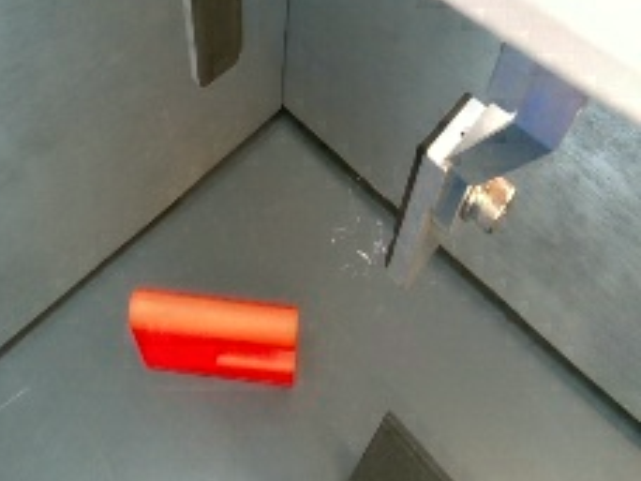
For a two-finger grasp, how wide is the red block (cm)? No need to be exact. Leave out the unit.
5

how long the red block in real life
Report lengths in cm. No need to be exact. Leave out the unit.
10

